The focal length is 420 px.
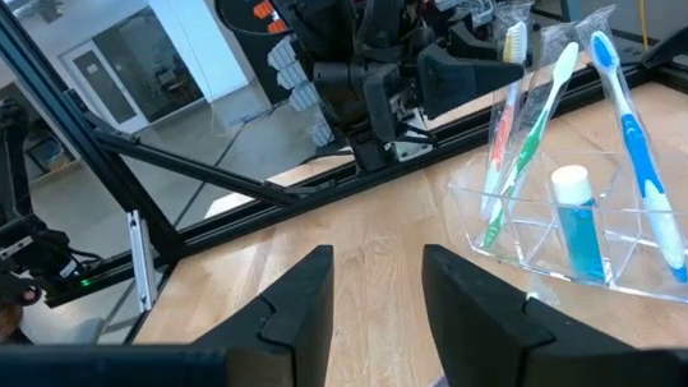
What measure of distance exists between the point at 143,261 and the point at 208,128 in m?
4.15

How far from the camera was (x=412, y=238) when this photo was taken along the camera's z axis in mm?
461

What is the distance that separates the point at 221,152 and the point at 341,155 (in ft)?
11.87

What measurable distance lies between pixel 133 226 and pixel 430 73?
511mm

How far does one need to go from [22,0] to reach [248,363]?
5.50 m

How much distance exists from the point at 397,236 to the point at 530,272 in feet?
0.52

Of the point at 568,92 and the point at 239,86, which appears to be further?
the point at 239,86

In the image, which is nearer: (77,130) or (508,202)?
(508,202)

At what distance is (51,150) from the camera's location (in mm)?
3987

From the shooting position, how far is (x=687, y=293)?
280mm

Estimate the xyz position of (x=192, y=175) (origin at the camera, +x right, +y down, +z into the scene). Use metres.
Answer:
(-0.223, -0.027, 0.600)

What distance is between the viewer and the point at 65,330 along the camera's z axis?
2.188 feet

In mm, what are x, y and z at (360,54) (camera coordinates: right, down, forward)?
(16, -135, 398)

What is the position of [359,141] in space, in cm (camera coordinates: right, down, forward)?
(2.1, -7.3, 57.5)

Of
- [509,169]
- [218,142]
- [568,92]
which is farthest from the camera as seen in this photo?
[218,142]

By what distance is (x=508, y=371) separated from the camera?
6.4 cm

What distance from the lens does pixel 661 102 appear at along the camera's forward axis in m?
0.47

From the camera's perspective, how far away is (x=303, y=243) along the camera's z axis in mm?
552

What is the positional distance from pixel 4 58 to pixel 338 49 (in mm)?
444

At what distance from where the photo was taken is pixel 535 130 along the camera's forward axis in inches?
12.76

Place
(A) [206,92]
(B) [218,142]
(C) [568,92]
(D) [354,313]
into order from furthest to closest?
(A) [206,92]
(B) [218,142]
(C) [568,92]
(D) [354,313]

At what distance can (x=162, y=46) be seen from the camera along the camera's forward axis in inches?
177.91

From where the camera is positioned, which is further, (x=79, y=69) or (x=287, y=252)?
(x=79, y=69)
